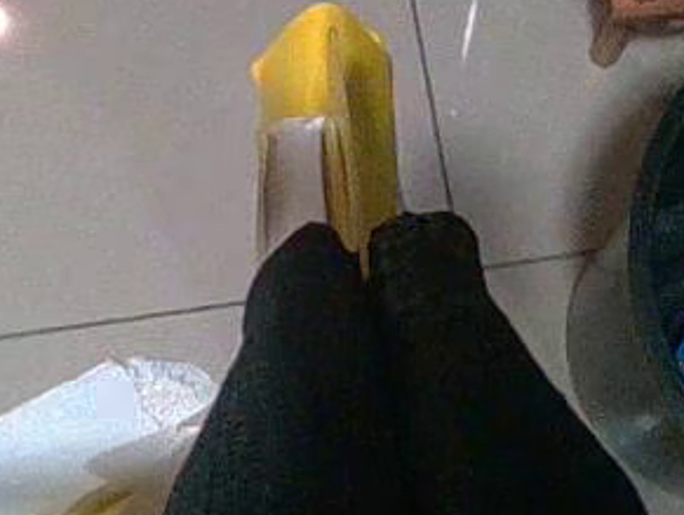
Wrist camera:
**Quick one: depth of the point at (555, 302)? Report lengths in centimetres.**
roughly 69.5 cm

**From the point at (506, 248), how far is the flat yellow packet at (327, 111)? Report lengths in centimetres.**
roughly 58.8 cm

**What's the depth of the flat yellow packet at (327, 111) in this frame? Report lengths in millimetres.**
roughly 124 mm

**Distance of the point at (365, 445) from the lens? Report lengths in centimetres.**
roughly 6.7 cm

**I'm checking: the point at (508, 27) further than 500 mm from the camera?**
yes

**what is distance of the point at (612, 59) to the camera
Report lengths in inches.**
roughly 27.9 in

